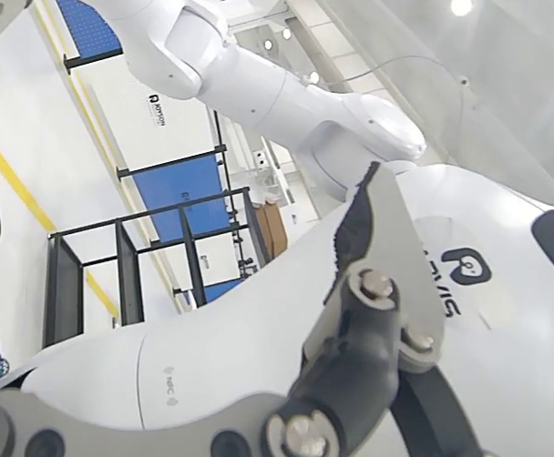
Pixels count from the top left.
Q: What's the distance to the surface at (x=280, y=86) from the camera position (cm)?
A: 56.9
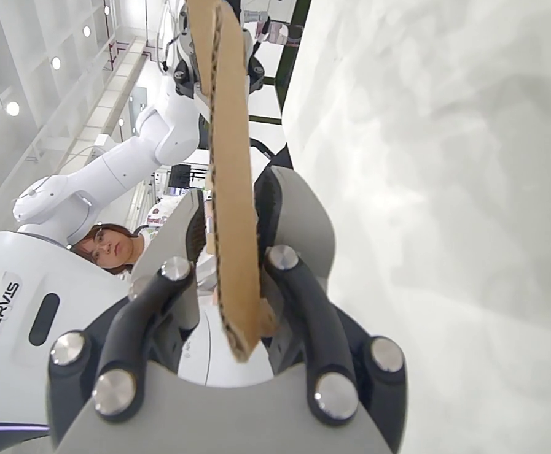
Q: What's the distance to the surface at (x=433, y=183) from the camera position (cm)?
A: 26.2
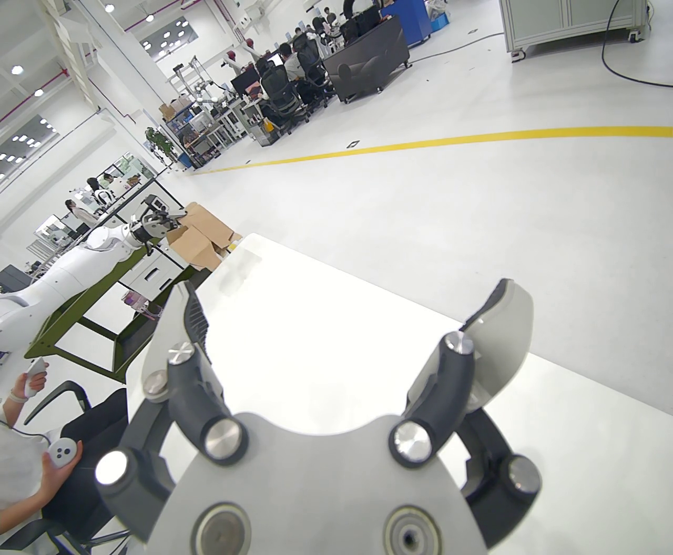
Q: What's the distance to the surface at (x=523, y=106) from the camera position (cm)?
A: 167.8
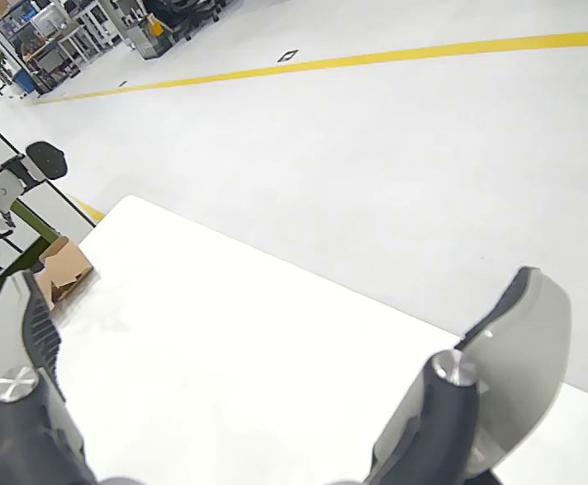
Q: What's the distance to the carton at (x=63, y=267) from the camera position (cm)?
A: 69.9
